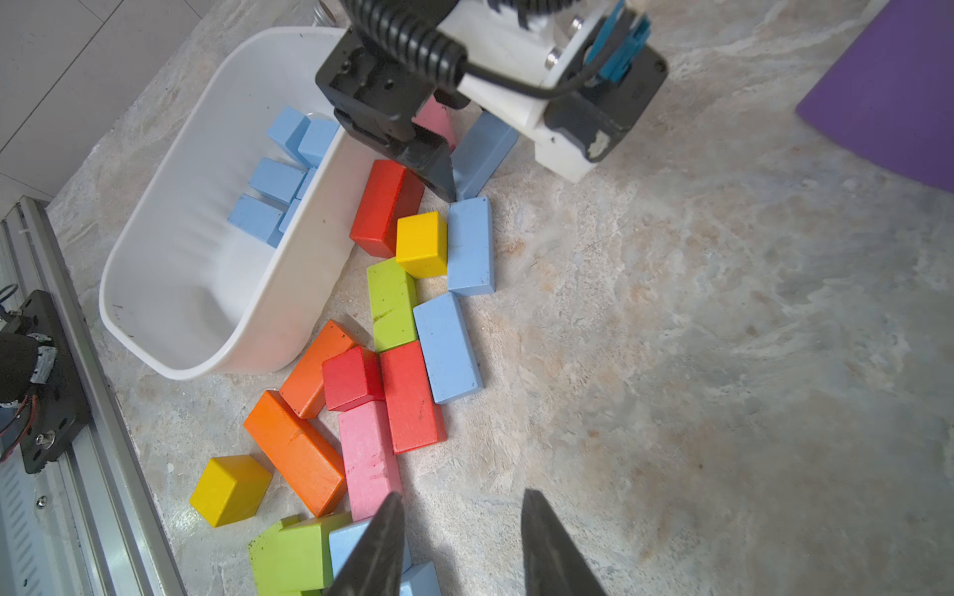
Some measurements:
Estimate how far the blue block at [442, 334] sits to the left or right of the gripper tips. Answer: 0.6 inches left
How far must I translate sideways so my jaws align with the yellow cube at [226, 497]? Answer: 6.0 inches left
Please estimate how far the blue block at [442, 334] lies ahead of the gripper tips along its pointing axis. Answer: approximately 4.8 inches
offset fingertips→the long light-blue building block at [468, 214], gripper frame, all three axes Answer: 0.1 inches right, 1.7 inches up, 6.8 inches forward
